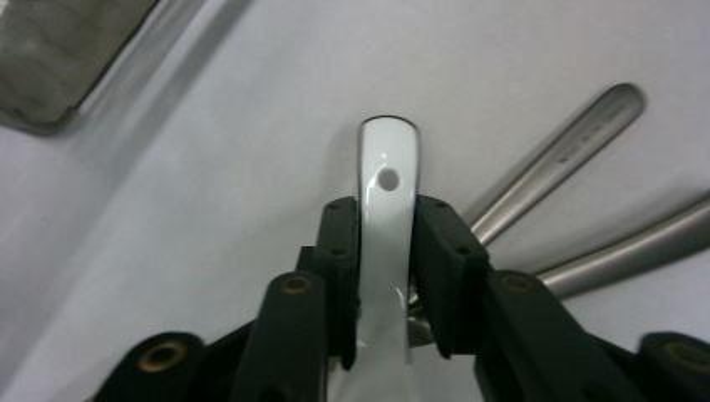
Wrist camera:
<question>If I'm looking through this camera, how far away is the spot at (298, 216) in centimetres? Digits only.</question>
<answer>11.7</answer>
<question>If I'm looking through this camera, how far away is the spot at (607, 54) in centimetres? Digits only.</question>
<answer>12.3</answer>
<question>If I'm looking through this camera, how far away is the spot at (126, 37) in centimetres? Digits only.</question>
<answer>11.6</answer>
<question>If I'm looking through this camera, how far away is the spot at (149, 133) in centimetres? Digits only.</question>
<answer>11.8</answer>
<question>If I'm looking through this camera, how far away is the spot at (593, 42) in centimetres? Digits only.</question>
<answer>12.3</answer>
